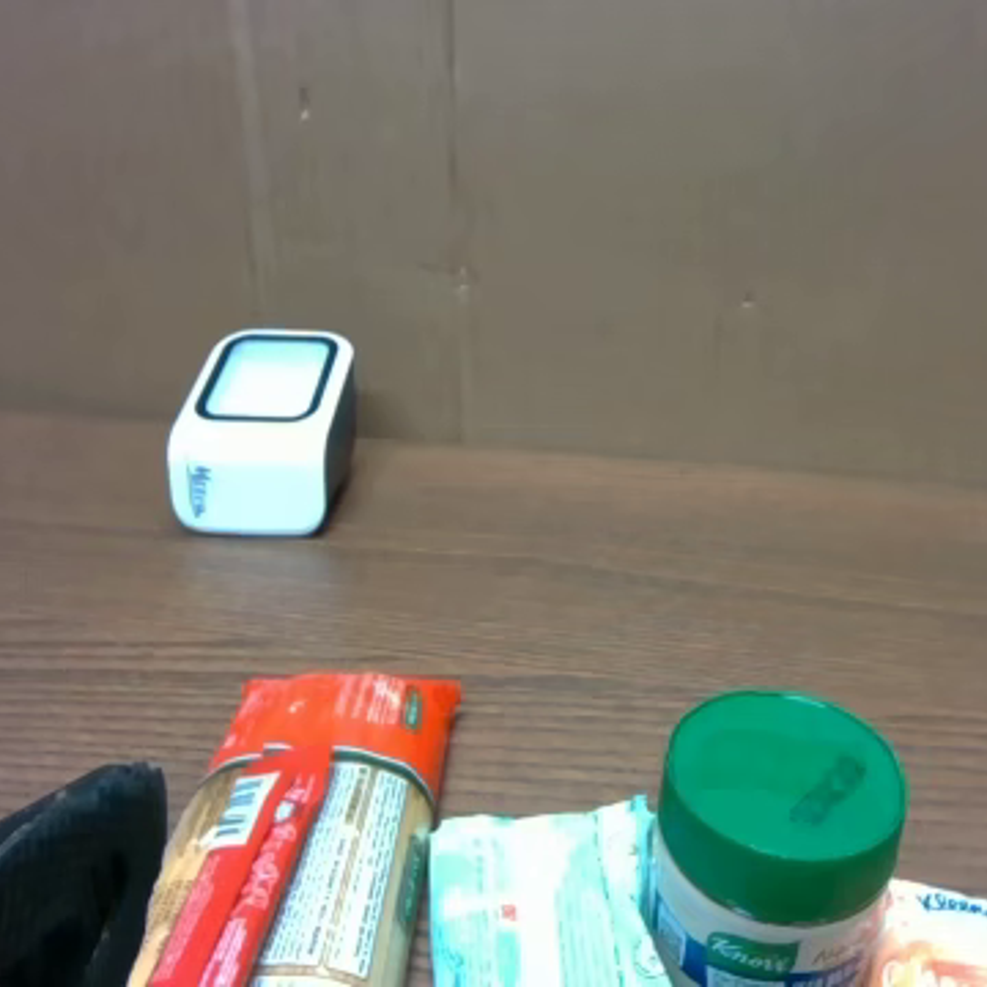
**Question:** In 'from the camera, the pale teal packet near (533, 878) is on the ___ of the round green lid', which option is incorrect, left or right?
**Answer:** Right

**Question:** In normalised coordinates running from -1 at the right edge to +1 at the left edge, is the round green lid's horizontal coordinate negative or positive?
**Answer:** Negative

